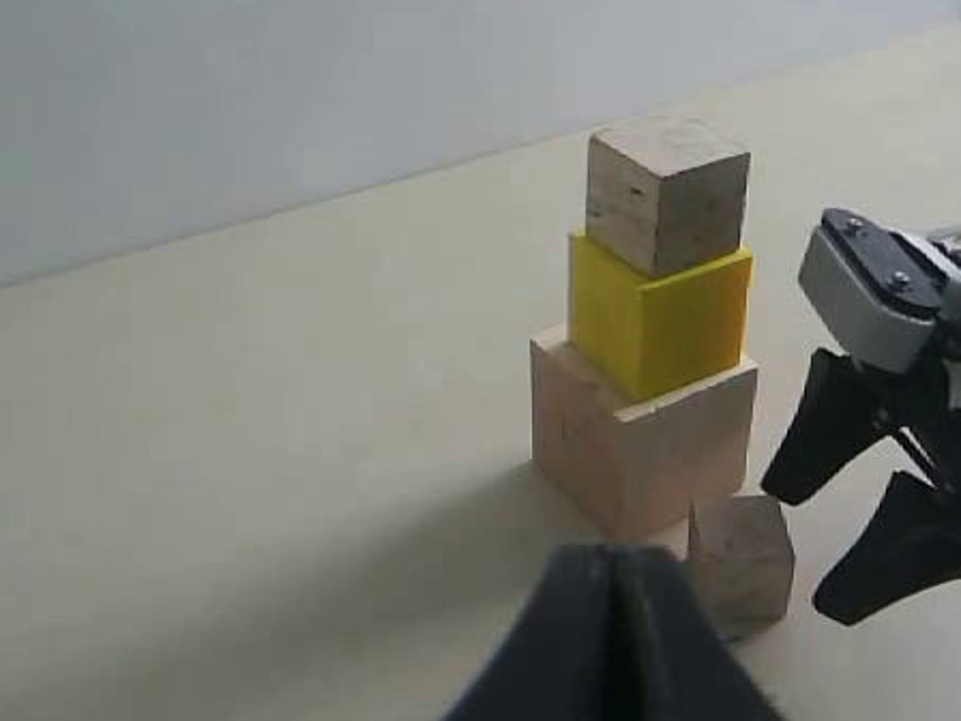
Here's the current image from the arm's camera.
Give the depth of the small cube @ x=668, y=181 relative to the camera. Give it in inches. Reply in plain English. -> The distance between the lens and the small cube @ x=668, y=181 is 16.6 inches.
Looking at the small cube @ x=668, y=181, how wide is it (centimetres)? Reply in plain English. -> A gripper closing on the small cube @ x=668, y=181 needs an opening of about 6.7 centimetres.
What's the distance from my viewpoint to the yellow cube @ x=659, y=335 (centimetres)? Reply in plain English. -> The depth of the yellow cube @ x=659, y=335 is 46.0 centimetres.
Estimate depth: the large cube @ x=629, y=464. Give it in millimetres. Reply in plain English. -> In camera coordinates, the large cube @ x=629, y=464 has a depth of 479 millimetres.
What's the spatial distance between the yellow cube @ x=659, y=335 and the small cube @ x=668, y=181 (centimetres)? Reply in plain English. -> From the yellow cube @ x=659, y=335 to the small cube @ x=668, y=181 it is 7.3 centimetres.
